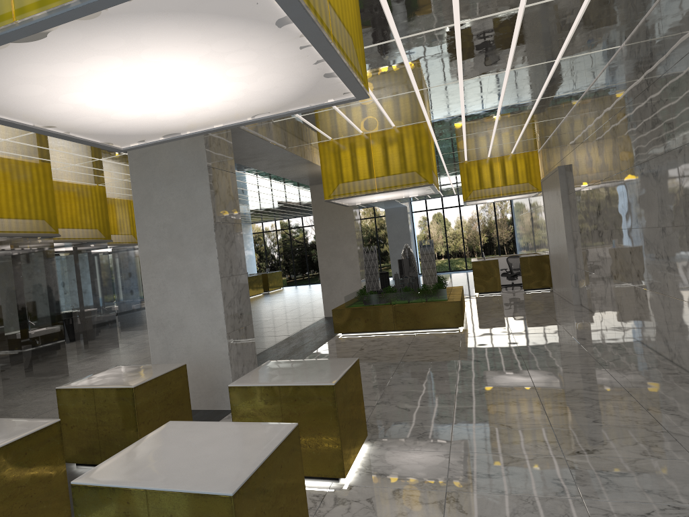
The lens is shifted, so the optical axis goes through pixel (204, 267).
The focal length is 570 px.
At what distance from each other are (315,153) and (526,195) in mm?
13594

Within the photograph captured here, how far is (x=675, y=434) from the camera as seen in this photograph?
6810 millimetres

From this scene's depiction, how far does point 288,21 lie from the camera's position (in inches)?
150

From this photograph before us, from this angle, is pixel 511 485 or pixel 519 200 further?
pixel 519 200

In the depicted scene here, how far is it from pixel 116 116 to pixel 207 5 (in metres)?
2.33

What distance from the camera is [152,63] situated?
429 centimetres

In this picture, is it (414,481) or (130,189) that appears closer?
(414,481)

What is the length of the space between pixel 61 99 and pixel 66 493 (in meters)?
4.02

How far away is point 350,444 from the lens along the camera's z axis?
22.1 ft

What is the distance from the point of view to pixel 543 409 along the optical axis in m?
8.30

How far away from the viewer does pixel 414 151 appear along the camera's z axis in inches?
635

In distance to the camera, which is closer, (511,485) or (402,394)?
(511,485)

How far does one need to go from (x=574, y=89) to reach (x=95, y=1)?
14815 mm

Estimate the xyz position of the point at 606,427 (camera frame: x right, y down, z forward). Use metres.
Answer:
(5.11, 2.03, 7.31)

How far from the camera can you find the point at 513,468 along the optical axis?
6.37 m

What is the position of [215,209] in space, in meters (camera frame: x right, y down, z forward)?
(0.20, -1.04, 10.34)

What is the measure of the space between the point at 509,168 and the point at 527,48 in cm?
1590

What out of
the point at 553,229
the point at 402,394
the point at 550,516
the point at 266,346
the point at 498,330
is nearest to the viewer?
the point at 550,516

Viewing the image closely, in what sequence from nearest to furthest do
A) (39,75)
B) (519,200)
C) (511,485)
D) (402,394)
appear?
(39,75) < (511,485) < (402,394) < (519,200)

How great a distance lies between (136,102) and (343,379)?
3920mm

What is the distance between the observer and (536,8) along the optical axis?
8.63m

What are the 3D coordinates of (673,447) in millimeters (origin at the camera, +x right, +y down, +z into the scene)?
(5233, 2022, 6427)

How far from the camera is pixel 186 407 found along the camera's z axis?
8.68 metres
